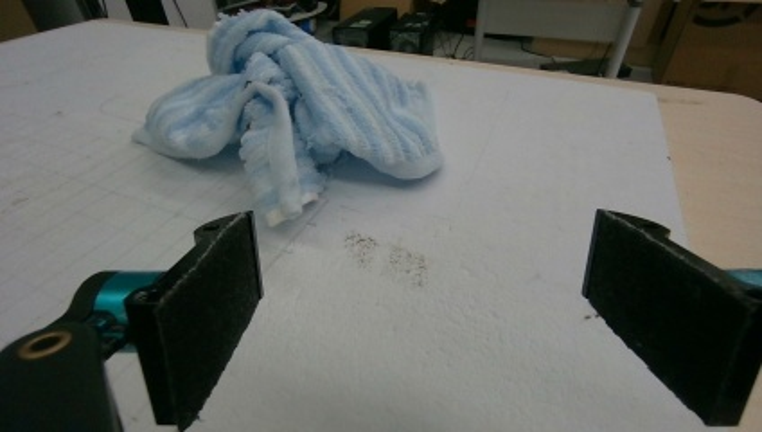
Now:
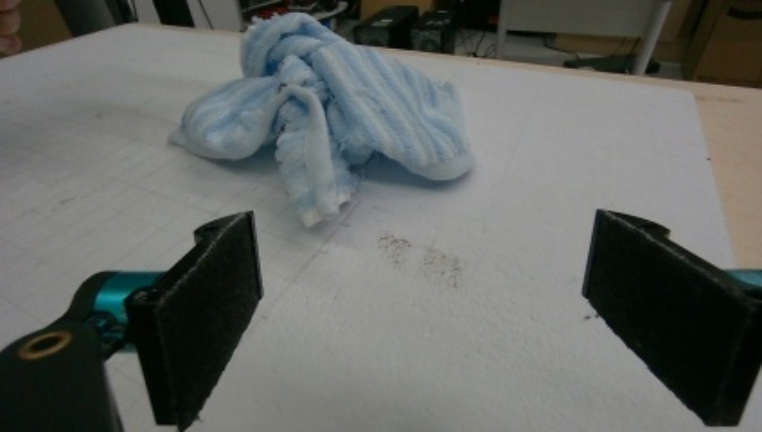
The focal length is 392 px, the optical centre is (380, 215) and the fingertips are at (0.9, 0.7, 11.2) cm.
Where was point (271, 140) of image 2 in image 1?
[236, 139]
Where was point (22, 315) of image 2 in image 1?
out of view
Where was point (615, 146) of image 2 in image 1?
[581, 146]
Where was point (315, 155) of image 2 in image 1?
[278, 153]
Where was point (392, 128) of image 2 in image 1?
[359, 126]
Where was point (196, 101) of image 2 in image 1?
[160, 99]
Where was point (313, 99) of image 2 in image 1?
[278, 97]
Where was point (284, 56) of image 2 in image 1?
[251, 53]
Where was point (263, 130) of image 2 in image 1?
[228, 128]
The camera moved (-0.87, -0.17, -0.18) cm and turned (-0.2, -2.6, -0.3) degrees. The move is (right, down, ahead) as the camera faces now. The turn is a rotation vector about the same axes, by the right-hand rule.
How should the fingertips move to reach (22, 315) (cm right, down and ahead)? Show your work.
Same point in image 1: out of view, so can't triangulate
Depth by eye ≈ 18.7 cm
Right of the camera = (x - centre x) * depth / focal length = (22 - 380) * 18.7 / 392 = -17.1 cm
Down from the camera = (y - centre y) * depth / focal length = (315 - 215) * 18.7 / 392 = 4.8 cm
Offset = (right, down, depth) - fingertips = (-17.1, 4.8, 18.7) - (0.9, 0.7, 11.2) = (-18.0, 4.1, 7.5) cm
If I closed now, would that point be between the fingertips? no
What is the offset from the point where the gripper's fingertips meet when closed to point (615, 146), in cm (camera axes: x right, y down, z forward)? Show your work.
Same point in image 1: (581, 146)
Lens distortion: small, but the point shifts too little to triangulate reliably
Depth by eye ≈ 27.7 cm
Right of the camera ≈ 16.8 cm
Down from the camera ≈ -4.9 cm
Offset = (right, down, depth) - fingertips = (16.8, -4.9, 27.7) - (0.9, 0.7, 11.2) = (15.9, -5.6, 16.5) cm
If I closed now, would that point be between the fingertips? no
